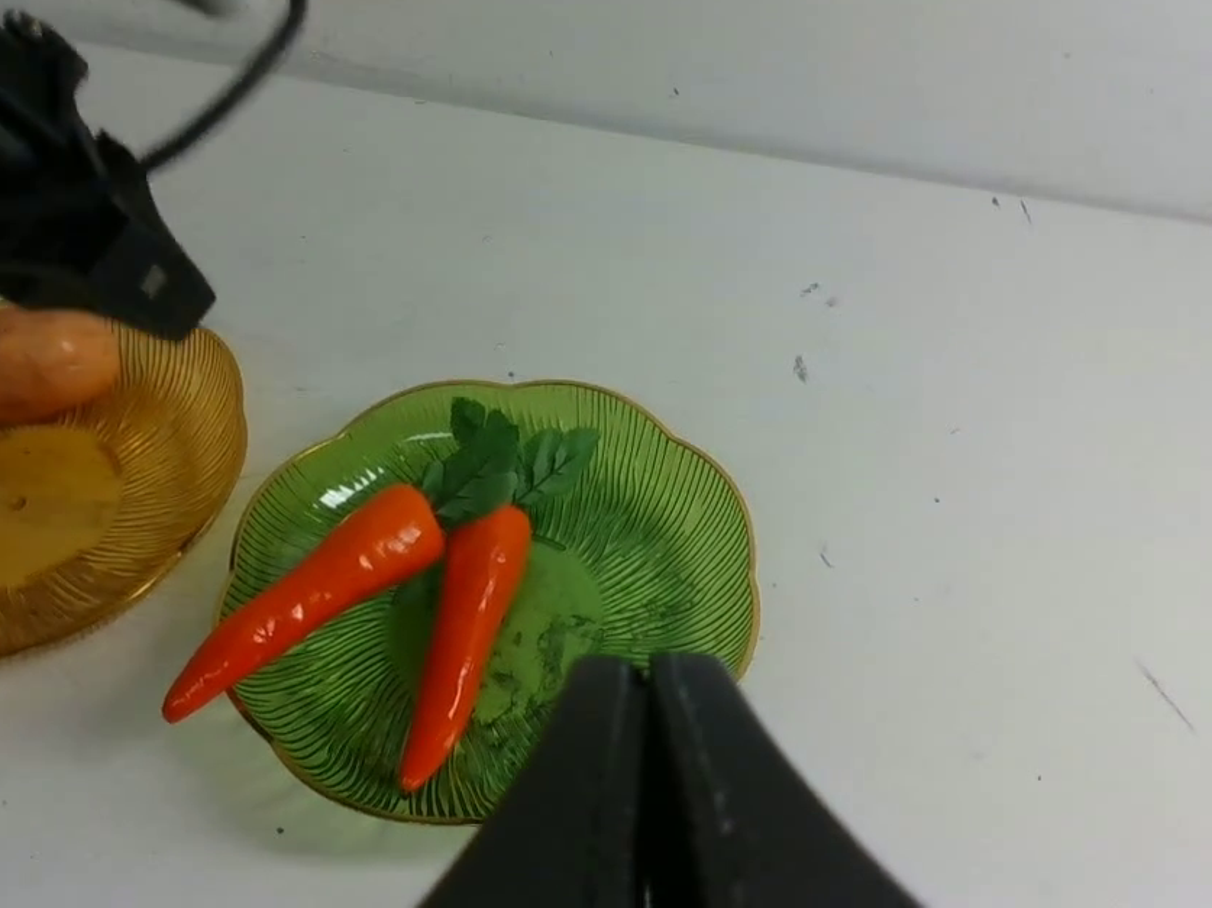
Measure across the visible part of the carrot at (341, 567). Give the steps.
True span ≈ 12.8 cm
Edges: (187, 664), (433, 511)
Span in the image = √((433 − 187)² + (664 − 511)²) = 290 px
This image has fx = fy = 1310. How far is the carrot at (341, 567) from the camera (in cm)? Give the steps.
Distance from the camera = focal length × true span / span in the image = 1310 × 12.8 / 290 = 57.8 cm
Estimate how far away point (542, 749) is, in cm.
9.7
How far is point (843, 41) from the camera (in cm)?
81.4
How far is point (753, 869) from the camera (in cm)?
7.9
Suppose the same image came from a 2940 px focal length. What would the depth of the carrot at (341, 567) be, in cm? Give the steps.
Distance from the camera = focal length × true span / span in the image = 2940 × 12.8 / 290 = 129.8 cm
